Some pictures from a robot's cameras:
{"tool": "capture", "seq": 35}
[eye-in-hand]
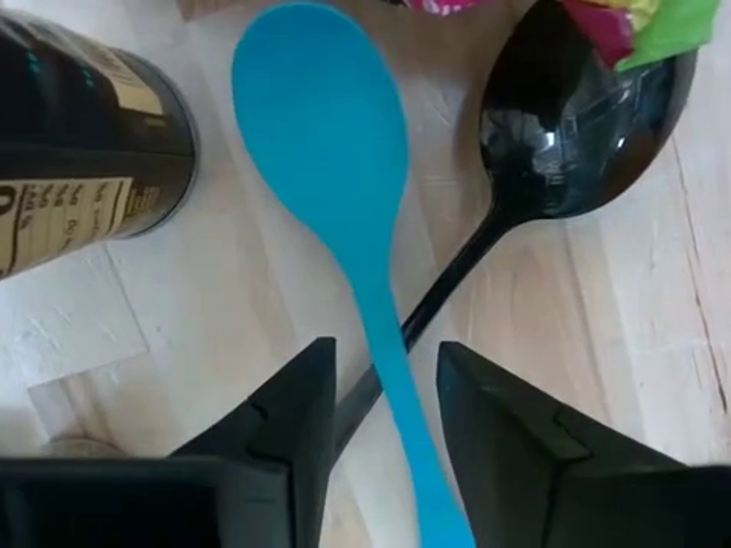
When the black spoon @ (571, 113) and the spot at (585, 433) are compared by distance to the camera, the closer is the spot at (585, 433).
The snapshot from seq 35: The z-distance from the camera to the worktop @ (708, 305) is 0.137 m.
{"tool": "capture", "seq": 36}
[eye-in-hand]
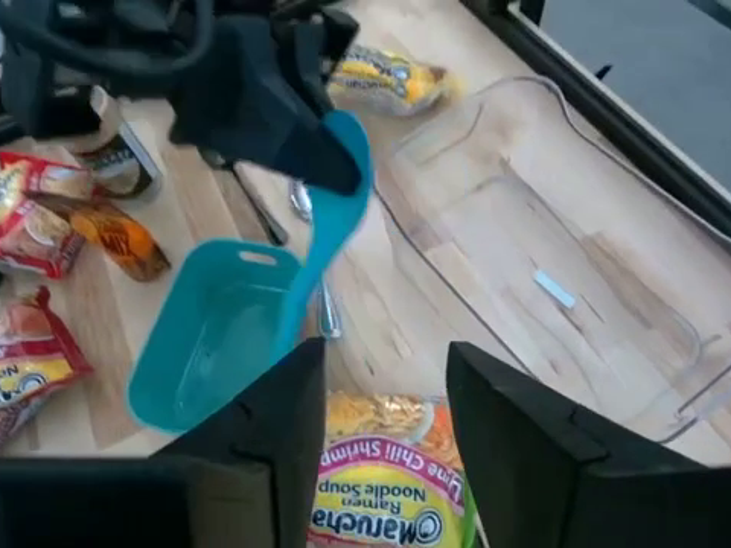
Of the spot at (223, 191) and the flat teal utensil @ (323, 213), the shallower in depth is the flat teal utensil @ (323, 213).
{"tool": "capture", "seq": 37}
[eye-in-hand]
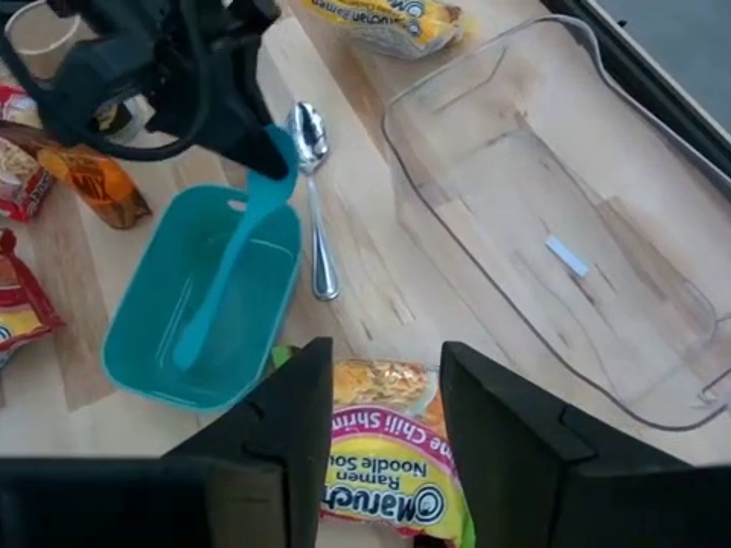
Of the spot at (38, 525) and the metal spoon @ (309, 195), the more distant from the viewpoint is the metal spoon @ (309, 195).
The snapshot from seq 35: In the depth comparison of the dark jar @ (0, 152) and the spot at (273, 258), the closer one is the dark jar @ (0, 152).
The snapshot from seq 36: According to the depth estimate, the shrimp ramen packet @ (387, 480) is 0.322 m from the camera.
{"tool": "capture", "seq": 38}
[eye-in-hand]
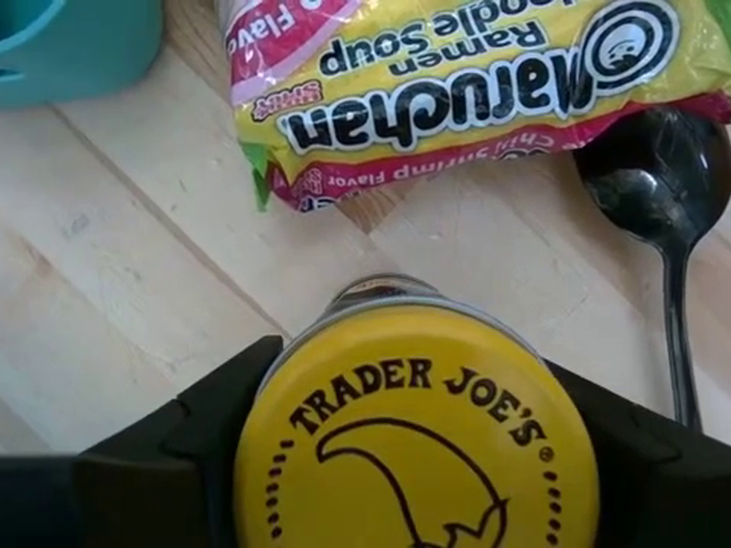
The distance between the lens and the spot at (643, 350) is 0.166 m.
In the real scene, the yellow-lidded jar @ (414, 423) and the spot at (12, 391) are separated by 0.183 m, point to point.
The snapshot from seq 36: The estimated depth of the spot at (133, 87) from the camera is 0.173 m.
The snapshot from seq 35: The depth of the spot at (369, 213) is 0.118 m.
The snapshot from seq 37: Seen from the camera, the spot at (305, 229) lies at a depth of 0.412 m.
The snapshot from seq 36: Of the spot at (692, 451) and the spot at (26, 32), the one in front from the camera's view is the spot at (26, 32).
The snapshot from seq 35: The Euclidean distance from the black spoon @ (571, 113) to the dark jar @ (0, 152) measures 0.105 m.
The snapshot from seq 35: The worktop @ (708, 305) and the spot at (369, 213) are 0.097 m apart.
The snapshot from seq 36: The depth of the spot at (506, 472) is 0.076 m.
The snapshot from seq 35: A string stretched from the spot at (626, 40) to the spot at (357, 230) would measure 0.065 m.
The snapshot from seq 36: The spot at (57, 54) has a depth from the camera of 0.144 m.
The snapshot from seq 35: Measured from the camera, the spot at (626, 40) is 0.077 m away.
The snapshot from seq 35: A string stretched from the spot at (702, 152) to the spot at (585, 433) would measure 0.099 m.
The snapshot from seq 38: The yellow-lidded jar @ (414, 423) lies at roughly 0.063 m from the camera.
